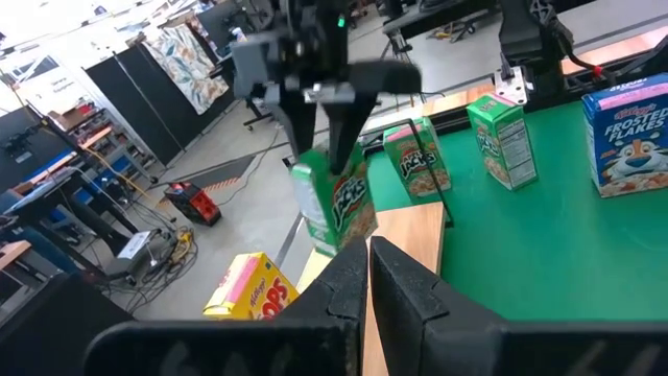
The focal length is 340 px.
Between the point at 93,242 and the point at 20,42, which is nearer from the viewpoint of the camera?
the point at 93,242

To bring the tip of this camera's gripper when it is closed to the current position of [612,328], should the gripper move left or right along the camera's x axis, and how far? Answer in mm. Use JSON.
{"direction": "right", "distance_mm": 19}

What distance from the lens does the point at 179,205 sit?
300.6 centimetres

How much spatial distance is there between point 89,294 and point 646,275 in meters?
2.509

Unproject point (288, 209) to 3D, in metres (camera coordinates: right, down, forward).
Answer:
(-0.367, 0.137, 2.570)

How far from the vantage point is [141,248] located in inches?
115.08

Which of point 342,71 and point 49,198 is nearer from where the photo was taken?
point 342,71

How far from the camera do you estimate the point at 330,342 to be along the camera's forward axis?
3.5 cm

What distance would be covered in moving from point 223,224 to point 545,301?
2800mm

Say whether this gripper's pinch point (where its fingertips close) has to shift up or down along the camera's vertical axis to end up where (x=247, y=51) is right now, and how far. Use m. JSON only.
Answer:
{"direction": "up", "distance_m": 0.135}

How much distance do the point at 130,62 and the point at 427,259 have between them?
19.087ft

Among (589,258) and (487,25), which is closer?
(589,258)

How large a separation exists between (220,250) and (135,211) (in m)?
1.831

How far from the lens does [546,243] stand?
1.293 feet

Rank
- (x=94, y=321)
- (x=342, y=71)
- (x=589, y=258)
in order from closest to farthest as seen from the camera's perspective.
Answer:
(x=342, y=71) < (x=589, y=258) < (x=94, y=321)

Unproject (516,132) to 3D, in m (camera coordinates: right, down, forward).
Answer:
(0.228, -0.075, 0.428)

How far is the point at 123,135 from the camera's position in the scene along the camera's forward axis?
16.207ft

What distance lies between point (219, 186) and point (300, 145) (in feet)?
11.447

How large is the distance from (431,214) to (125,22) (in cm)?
608.4

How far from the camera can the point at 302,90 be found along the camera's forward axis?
314mm

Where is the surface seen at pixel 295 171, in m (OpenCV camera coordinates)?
(-0.039, -0.019, 0.323)

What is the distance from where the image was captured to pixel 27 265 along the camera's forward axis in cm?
235.5

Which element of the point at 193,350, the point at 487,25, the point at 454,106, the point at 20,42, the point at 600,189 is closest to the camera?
the point at 193,350

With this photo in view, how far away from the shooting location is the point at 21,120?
277.2cm

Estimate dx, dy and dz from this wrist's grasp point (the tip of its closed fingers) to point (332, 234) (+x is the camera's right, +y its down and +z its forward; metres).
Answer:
(-0.015, 0.025, 0.239)

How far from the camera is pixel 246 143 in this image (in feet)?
14.155

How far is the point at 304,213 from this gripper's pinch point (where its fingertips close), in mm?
248
